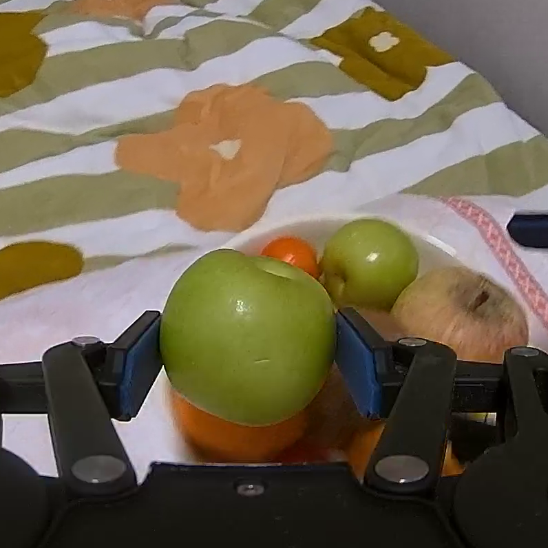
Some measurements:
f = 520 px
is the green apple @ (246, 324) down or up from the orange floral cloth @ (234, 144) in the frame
down
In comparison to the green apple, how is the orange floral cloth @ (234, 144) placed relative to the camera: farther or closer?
farther
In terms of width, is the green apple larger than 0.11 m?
Nope
